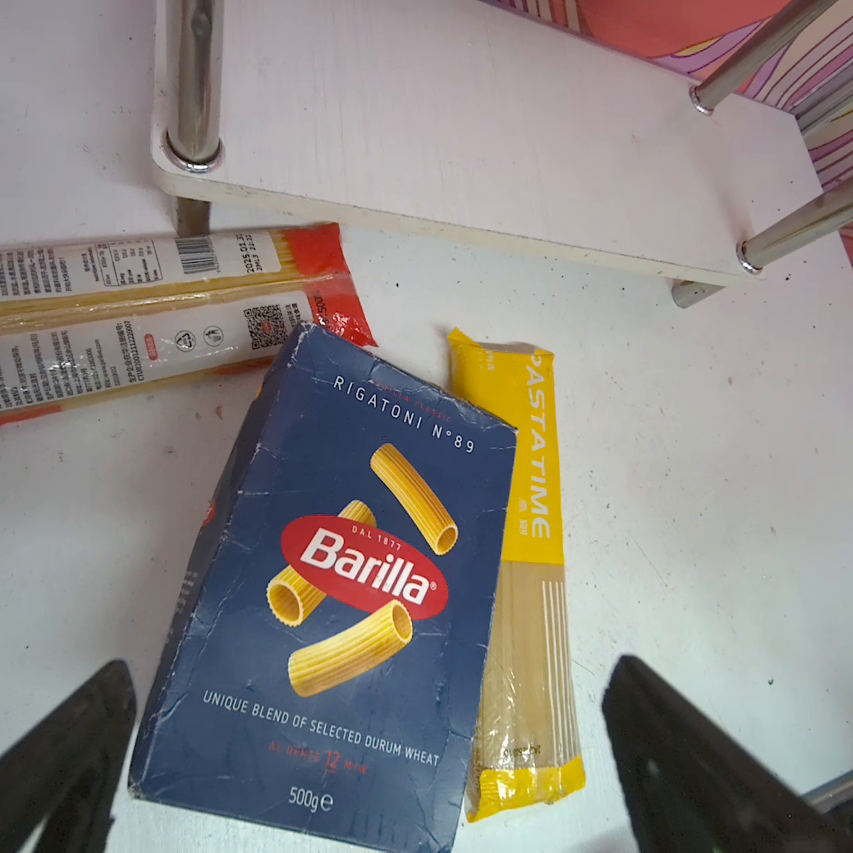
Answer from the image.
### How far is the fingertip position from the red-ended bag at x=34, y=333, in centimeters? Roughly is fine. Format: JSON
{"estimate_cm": 23}

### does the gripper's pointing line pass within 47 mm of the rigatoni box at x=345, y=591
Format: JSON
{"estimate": false}

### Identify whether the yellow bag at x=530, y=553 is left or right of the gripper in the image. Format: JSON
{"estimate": "right"}

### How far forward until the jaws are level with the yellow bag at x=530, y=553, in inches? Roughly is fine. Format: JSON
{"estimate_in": 7}

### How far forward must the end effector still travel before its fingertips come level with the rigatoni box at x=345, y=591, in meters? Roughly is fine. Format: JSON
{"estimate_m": 0.10}

